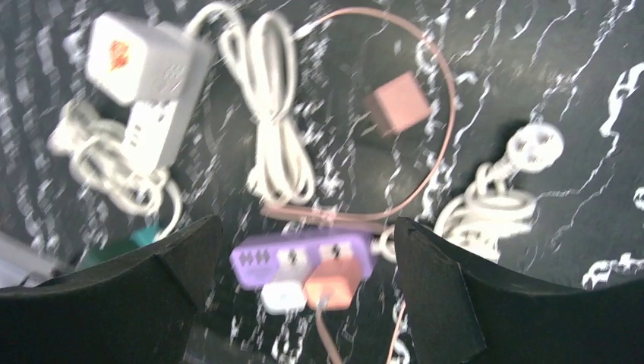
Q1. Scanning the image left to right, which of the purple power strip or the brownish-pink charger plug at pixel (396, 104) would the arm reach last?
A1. The brownish-pink charger plug

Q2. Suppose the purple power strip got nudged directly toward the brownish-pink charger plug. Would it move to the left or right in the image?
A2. Right

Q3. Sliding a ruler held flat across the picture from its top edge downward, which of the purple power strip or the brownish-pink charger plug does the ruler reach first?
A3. The brownish-pink charger plug

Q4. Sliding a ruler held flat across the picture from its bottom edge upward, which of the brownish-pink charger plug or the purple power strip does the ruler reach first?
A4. The purple power strip

